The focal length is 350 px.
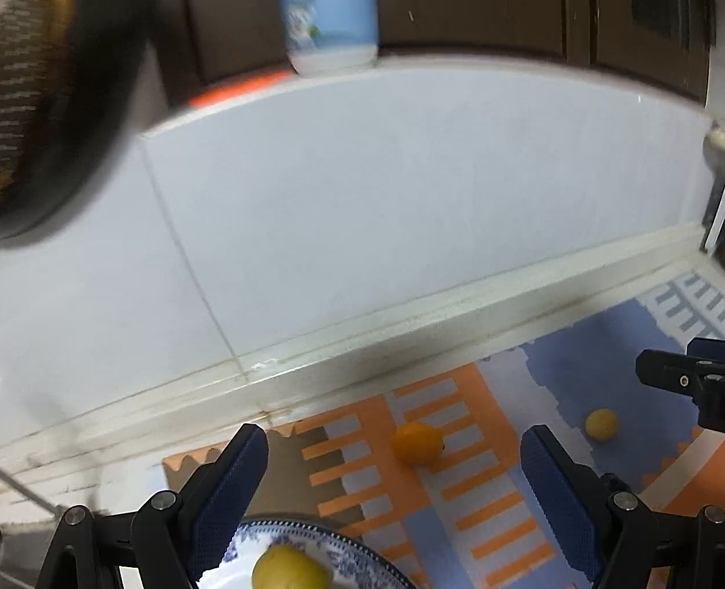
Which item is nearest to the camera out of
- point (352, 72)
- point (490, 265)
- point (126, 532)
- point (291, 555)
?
point (126, 532)

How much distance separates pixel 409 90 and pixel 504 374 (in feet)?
0.796

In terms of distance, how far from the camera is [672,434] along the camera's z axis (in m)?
0.203

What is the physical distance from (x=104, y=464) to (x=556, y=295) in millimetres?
513

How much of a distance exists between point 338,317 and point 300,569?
189 mm

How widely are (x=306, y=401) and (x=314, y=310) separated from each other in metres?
0.087

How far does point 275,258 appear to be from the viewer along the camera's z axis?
23.7 centimetres

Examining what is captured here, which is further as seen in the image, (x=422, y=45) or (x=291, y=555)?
(x=422, y=45)

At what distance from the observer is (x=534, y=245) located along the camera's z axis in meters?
0.305

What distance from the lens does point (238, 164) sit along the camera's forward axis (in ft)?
0.631

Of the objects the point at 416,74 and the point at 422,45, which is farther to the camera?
the point at 422,45

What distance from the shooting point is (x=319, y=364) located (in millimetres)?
287

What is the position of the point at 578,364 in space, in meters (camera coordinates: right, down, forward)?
(0.203, 0.062, 0.284)

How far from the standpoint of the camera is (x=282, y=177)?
207 millimetres

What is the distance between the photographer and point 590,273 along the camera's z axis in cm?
33.4

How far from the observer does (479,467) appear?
0.755 feet

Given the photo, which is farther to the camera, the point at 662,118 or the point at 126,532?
the point at 662,118

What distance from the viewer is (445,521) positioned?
202mm

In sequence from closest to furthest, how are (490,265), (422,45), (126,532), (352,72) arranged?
(126,532) < (352,72) < (422,45) < (490,265)

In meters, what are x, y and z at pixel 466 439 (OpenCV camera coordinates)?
(0.081, 0.112, 0.251)

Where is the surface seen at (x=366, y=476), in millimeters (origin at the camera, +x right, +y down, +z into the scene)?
(1, 135, 240)

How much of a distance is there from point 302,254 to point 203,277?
71 millimetres

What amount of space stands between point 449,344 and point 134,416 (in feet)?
0.994
